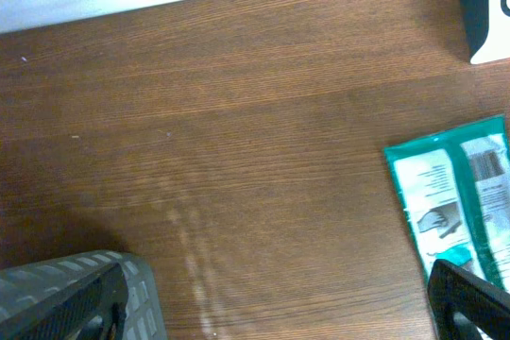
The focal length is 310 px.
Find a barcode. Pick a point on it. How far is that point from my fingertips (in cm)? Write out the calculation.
Where the fingertips would meet: pixel (277, 279), depth ~ 9.5 cm
Barcode: pixel (484, 164), depth ~ 34.8 cm
Forward = object depth - fingertip depth = 34.8 - 9.5 = 25.3 cm
Right of the fingertips ~ 23.5 cm
Down from the fingertips ~ -4.1 cm
Distance = sqrt(forward**2 + right**2 + down**2) = sqrt(25.3**2 + 23.5**2 + (-4.1)**2) = 34.8 cm
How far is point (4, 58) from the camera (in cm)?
41.1
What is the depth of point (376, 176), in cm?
37.0
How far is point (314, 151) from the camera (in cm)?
37.6
